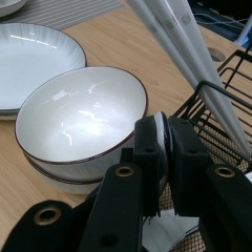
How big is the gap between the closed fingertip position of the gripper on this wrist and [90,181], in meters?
0.090

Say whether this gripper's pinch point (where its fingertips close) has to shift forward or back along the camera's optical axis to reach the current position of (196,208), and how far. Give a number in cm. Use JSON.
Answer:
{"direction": "back", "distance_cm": 3.3}

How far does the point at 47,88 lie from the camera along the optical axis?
0.226 meters

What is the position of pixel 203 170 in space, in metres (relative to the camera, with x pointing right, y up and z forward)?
(0.025, -0.015, 0.074)

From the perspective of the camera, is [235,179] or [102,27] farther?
[102,27]

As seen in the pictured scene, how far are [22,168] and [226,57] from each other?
41.2 centimetres

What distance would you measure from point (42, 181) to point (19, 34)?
0.239m

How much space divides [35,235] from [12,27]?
37.6cm

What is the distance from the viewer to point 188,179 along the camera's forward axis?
0.250 ft

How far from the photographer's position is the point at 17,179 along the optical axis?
0.243 metres

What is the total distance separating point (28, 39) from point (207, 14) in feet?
6.695

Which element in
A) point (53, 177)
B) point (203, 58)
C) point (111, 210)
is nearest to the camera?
point (111, 210)

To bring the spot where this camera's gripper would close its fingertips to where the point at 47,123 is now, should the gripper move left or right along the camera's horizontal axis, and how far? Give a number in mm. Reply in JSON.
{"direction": "left", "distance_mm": 89}

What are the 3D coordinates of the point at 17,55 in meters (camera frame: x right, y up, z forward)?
(-0.161, 0.104, 0.347)

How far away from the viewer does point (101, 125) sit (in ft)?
0.762

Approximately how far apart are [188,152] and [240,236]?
0.102ft

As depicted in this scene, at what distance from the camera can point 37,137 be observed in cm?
20.6

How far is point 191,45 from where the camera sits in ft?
0.413

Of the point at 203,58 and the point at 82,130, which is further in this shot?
the point at 82,130

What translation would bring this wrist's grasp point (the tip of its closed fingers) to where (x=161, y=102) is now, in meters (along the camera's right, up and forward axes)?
(0.039, 0.042, 0.231)

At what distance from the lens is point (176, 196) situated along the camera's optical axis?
0.268ft

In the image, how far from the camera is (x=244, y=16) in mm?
1889

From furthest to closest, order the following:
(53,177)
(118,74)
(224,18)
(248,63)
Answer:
(224,18) > (248,63) > (118,74) > (53,177)

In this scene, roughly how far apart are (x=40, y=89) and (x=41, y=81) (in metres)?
0.108

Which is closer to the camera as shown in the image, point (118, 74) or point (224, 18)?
point (118, 74)

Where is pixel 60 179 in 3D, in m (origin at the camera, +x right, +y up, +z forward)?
(-0.051, -0.042, 0.181)

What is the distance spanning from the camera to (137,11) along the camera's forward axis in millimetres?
107
